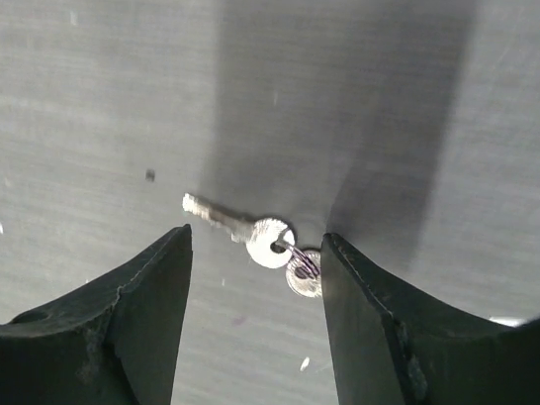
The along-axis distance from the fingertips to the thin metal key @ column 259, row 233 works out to 0.6 centimetres.
